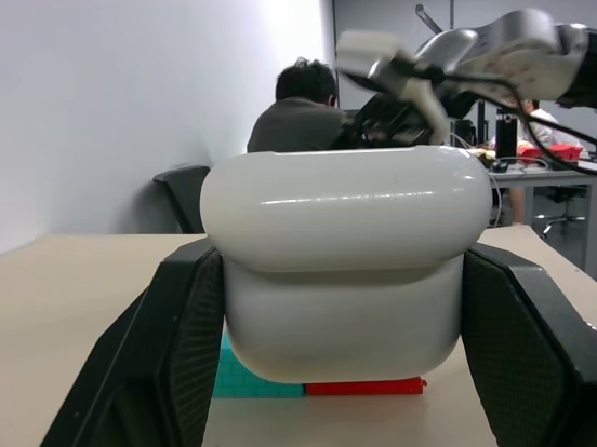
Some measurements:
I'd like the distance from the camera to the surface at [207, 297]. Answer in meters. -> 0.078 meters.
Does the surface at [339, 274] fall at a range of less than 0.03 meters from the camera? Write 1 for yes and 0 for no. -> 0
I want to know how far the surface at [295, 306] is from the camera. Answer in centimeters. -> 8.2 centimeters.
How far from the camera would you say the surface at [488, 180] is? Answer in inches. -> 3.2 inches.
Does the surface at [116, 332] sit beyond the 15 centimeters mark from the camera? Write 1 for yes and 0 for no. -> 0
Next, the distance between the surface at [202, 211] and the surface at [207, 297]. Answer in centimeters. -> 1.6 centimeters.
